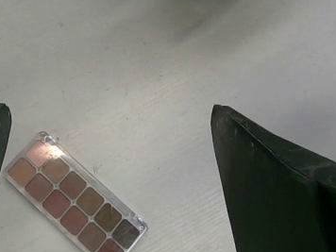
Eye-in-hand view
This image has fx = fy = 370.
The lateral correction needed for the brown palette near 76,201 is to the left.
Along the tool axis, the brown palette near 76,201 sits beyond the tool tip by 3.6 centimeters.
